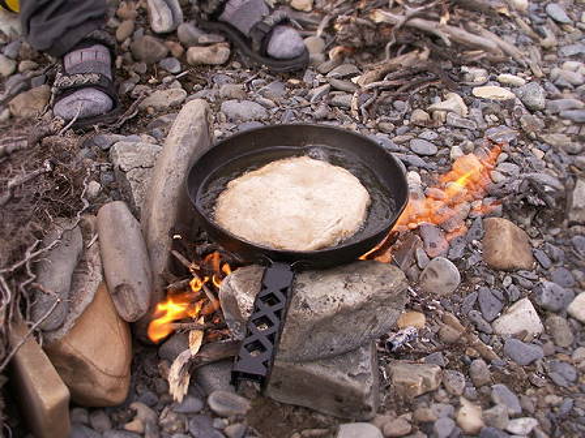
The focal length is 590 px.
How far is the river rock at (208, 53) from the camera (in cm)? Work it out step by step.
Edge pixels: (185, 58), (230, 52)
True size: about 10.2 cm
Size in the image = sqrt((230 - 185)^2 + (58 - 52)^2) = 45 px
Depth = focal length * true size / size in the image = 590 * 10.2 / 45 = 133.7 cm
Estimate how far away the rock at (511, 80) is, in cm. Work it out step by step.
Edge pixels: (496, 76), (525, 84)
True size: about 6.4 cm
Size in the image = sqrt((525 - 496)^2 + (84 - 76)^2) = 30 px
Depth = focal length * true size / size in the image = 590 * 6.4 / 30 = 125.9 cm
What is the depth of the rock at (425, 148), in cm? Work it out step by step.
Edge pixels: (409, 146), (437, 149)
True size: about 5.0 cm
Size in the image = sqrt((437 - 409)^2 + (149 - 146)^2) = 28 px
Depth = focal length * true size / size in the image = 590 * 5.0 / 28 = 105.4 cm
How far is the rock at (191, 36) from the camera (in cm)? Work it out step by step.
Edge pixels: (178, 26), (199, 43)
True size: about 6.3 cm
Size in the image = sqrt((199 - 178)^2 + (43 - 26)^2) = 27 px
Depth = focal length * true size / size in the image = 590 * 6.3 / 27 = 137.7 cm
